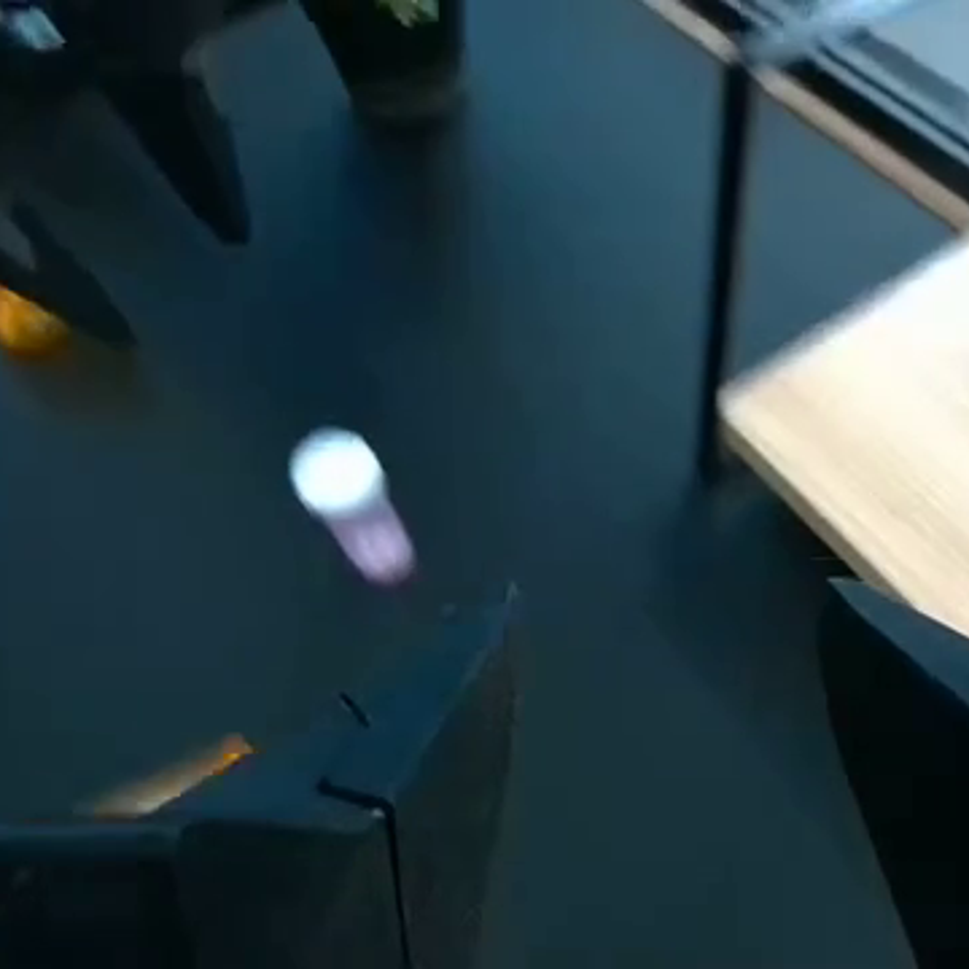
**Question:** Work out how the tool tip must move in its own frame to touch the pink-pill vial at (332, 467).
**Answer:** left 9.9 centimeters, down 3.9 centimeters, forward 16.8 centimeters

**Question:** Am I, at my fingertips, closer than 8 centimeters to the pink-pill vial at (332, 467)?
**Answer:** no

